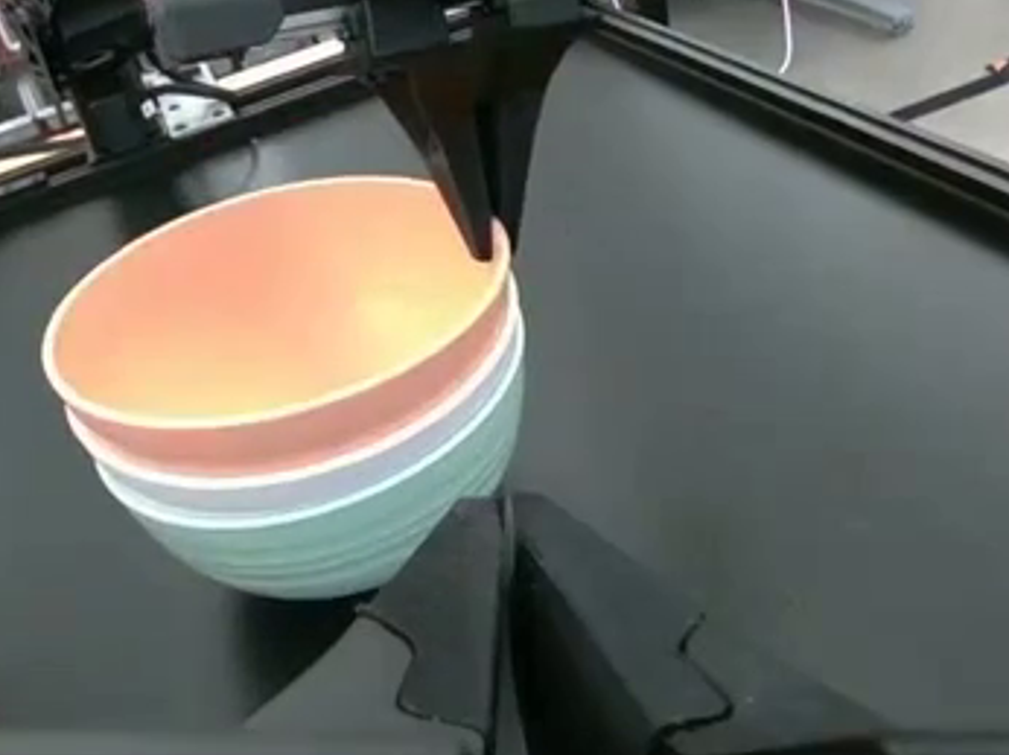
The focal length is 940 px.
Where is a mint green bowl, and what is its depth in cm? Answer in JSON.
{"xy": [307, 555], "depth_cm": 27.1}
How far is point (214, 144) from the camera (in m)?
0.693
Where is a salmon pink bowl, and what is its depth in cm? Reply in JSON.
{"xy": [258, 342], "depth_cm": 36.5}
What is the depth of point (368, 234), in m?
0.352
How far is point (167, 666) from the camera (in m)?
0.324
